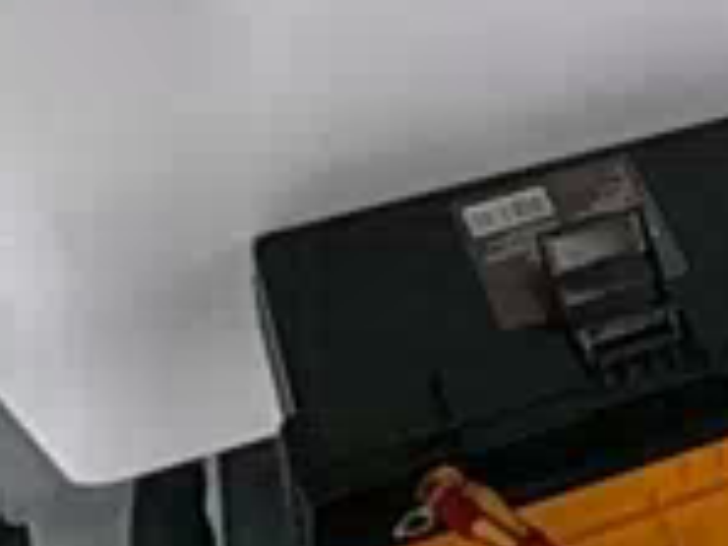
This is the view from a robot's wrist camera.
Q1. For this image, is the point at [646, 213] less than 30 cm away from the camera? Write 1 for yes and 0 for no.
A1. 0

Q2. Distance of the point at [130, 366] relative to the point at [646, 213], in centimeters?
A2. roughly 32 cm

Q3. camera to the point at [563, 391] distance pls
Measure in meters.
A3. About 0.52 m from the camera.

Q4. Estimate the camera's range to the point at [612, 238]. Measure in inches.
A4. 22 in or so.

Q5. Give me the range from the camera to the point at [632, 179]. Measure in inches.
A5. 23 in.

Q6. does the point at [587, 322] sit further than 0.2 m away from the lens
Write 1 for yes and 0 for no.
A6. 1

